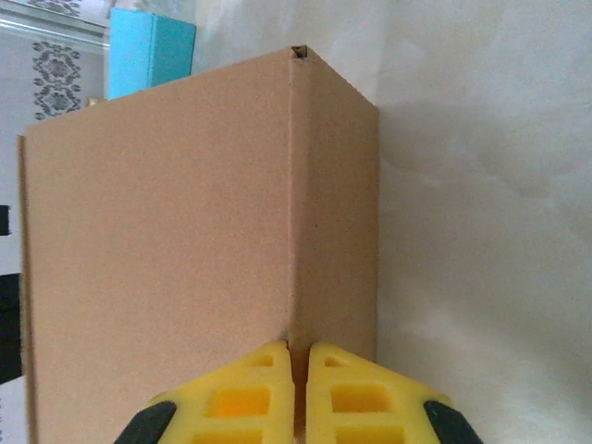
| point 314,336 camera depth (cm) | 9.2 |
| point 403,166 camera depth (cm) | 11.8 |
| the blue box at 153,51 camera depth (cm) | 25.7 |
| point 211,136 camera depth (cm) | 10.4 |
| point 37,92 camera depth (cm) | 63.3 |
